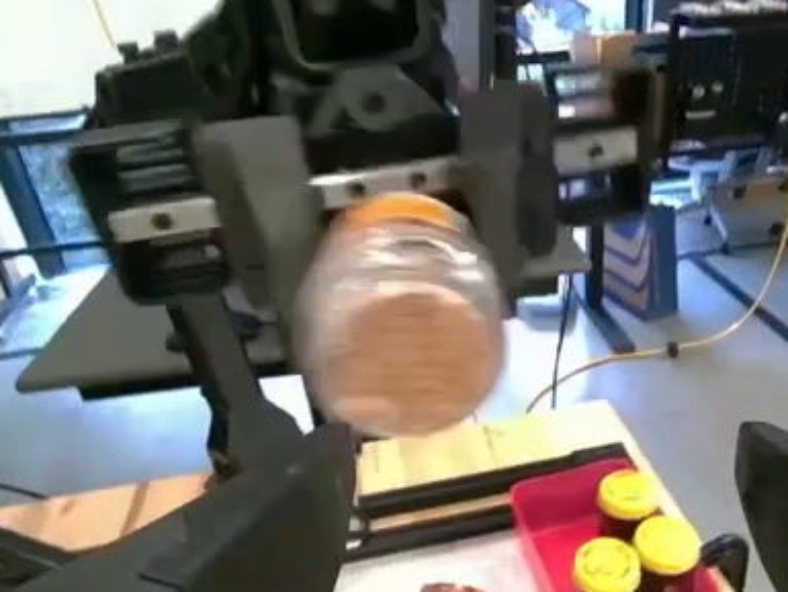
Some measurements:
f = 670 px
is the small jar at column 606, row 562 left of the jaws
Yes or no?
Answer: No.
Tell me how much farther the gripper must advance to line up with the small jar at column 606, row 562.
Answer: 31.5 centimetres.
